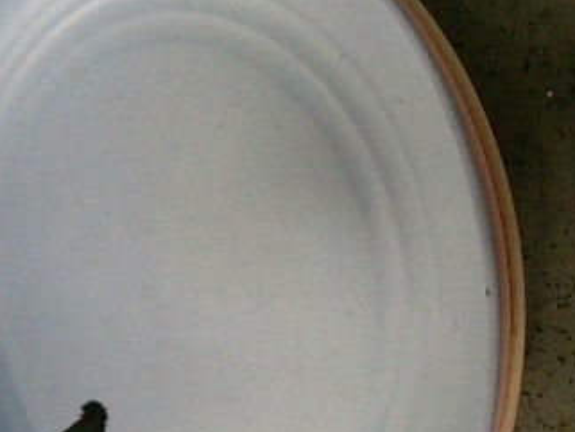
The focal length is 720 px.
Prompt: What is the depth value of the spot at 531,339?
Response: 16.9cm.

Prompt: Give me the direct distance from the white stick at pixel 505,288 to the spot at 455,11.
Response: Not in the image.

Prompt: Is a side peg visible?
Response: No.

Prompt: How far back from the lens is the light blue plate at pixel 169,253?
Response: 20.3cm.

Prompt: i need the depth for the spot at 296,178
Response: 18.4cm.

